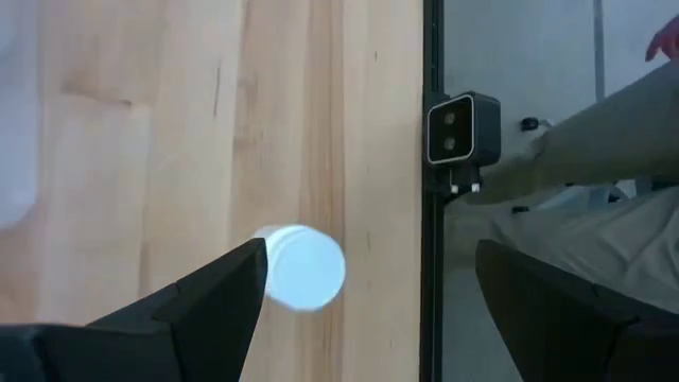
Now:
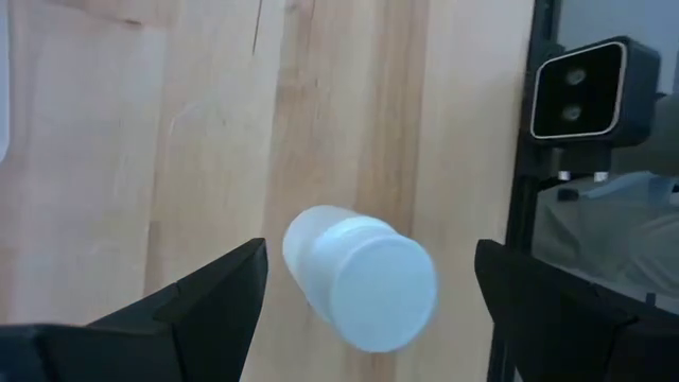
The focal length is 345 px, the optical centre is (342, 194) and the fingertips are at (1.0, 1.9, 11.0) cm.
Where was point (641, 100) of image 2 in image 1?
[489, 133]
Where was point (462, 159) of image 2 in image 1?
[379, 182]
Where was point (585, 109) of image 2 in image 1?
[456, 141]
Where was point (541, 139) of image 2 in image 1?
[434, 163]
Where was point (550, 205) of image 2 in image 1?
[453, 214]
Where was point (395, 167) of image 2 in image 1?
[327, 191]
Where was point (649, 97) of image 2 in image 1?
[495, 131]
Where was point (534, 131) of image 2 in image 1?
[429, 157]
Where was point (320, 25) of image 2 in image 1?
[263, 94]
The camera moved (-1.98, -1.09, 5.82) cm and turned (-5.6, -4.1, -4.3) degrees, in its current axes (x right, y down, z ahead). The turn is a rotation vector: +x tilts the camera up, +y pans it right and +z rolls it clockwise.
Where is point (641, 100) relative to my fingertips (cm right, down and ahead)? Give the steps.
Same point in image 1: (489, 133)
Lens distortion: small
With the camera's turn undone = (489, 133) rotated by (5.6, 4.1, 4.3) degrees = (528, 108)
Shift in x = 528 - 641 = -113 px
Pixels from centre = 528 - 342 = 186 px
Depth = (focal length * move right - pixels from centre * move ahead) / shift = (345 * (-1.98) - 186 * 5.82) / (-113) = (-683.1 - 1082.52) / (-113) = -1765.62 / (-113) = 15.6 cm
Right of the camera ≈ 13.7 cm
Down from the camera ≈ -4.3 cm
From the fingertips = (right, down, depth) - fingertips = (13.7, -4.3, 15.6) - (1.0, 1.9, 11.0) = (12.7, -6.2, 4.6) cm
Between the fingers? no
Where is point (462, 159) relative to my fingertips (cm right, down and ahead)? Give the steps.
Same point in image 1: (379, 182)
Lens distortion: small
With the camera's turn undone = (379, 182) rotated by (5.6, 4.1, 4.3) degrees = (407, 152)
Shift in x = 407 - 462 = -55 px
Pixels from centre = 407 - 342 = 65 px
Depth = (focal length * move right - pixels from centre * move ahead) / shift = (345 * (-1.98) - 65 * 5.82) / (-55) = (-683.1 - 378.3) / (-55) = -1061.4 / (-55) = 19.3 cm
Right of the camera = (x - centre x) * depth / focal length = (462 - 342) * 19.3 / 345 = 6.7 cm
Down from the camera = (y - centre y) * depth / focal length = (159 - 194) * 19.3 / 345 = -2.0 cm
From the fingertips = (right, down, depth) - fingertips = (6.7, -2.0, 19.3) - (1.0, 1.9, 11.0) = (5.7, -3.9, 8.3) cm
Between the fingers? no
